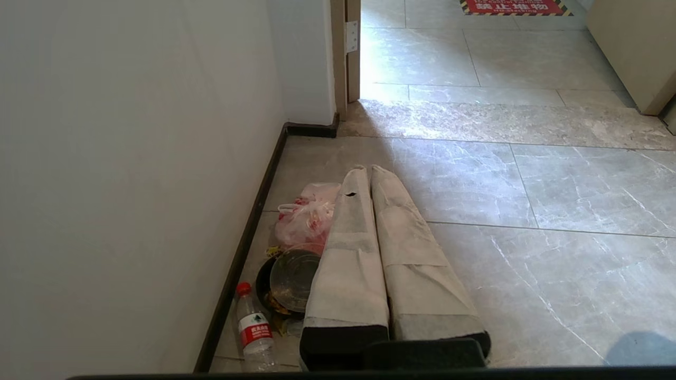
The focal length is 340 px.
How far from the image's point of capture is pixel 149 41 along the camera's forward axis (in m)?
0.486

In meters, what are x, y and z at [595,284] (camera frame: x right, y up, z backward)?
(0.612, -0.210, -0.813)

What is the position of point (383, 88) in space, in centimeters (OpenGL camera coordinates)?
(19.3, 45.5, -146.6)

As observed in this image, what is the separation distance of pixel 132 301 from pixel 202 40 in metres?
0.457

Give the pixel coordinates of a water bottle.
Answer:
(254,326)

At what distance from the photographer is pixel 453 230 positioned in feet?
3.082

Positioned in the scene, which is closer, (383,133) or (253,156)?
(253,156)

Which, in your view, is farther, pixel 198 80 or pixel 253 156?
pixel 253 156

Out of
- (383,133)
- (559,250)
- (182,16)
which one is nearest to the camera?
(182,16)

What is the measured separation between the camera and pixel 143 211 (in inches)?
19.66

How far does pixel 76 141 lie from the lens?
1.243ft

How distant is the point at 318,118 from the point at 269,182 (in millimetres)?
304

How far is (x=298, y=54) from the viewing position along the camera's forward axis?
3.441 ft

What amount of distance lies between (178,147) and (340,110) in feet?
2.587

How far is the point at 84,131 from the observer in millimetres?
388

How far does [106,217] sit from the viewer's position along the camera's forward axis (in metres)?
0.426

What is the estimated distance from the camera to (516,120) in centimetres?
127.8

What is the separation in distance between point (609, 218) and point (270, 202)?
0.956m
